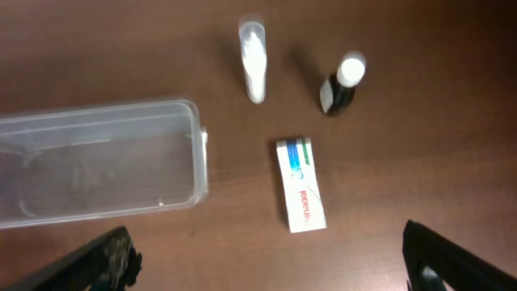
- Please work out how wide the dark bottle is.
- Around 3.9 centimetres.
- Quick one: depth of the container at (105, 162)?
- Around 40.9 centimetres.
